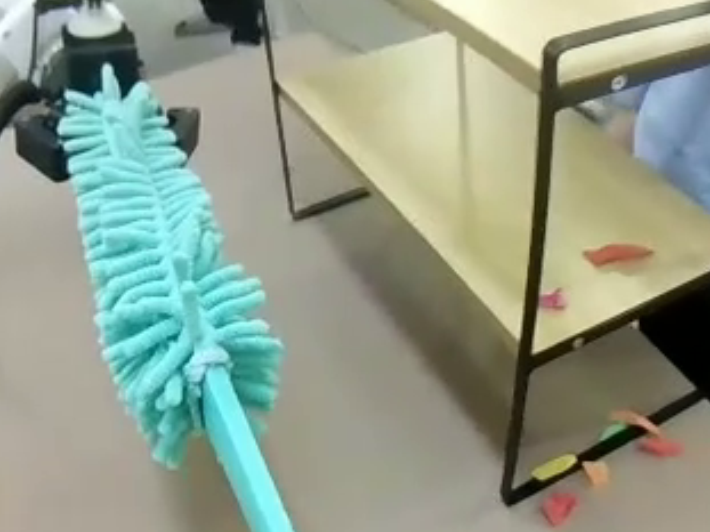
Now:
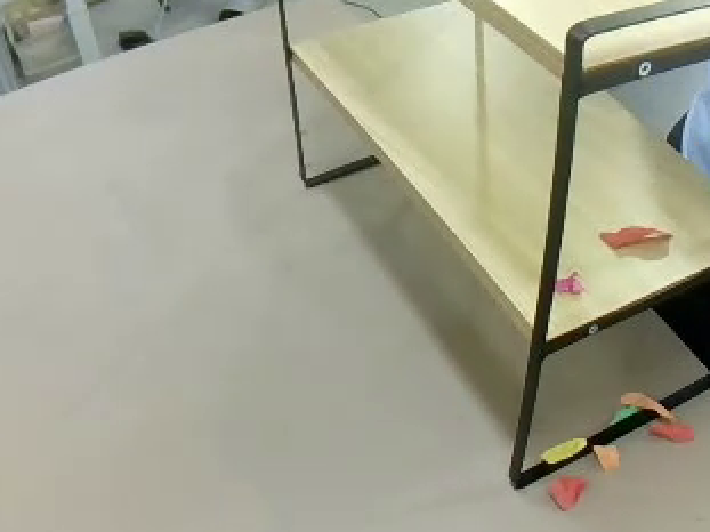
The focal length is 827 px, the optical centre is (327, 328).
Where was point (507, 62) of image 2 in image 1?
[489, 94]
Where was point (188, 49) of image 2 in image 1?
[177, 87]
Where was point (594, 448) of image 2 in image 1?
[584, 465]
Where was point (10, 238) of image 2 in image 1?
[4, 272]
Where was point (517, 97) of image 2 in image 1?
[498, 126]
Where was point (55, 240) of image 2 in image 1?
[49, 274]
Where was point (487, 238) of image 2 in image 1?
[472, 258]
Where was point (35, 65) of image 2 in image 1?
hidden
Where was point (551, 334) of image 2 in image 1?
[536, 348]
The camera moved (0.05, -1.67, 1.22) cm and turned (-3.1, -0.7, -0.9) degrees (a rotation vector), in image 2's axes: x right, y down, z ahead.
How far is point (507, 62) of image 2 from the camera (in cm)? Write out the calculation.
Same point in image 1: (489, 94)
Lens distortion: too large to triangulate
Estimated depth ~ 67.0 cm
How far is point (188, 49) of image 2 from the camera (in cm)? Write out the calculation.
Same point in image 1: (177, 87)
Lens distortion: too large to triangulate
Estimated depth ~ 105.3 cm
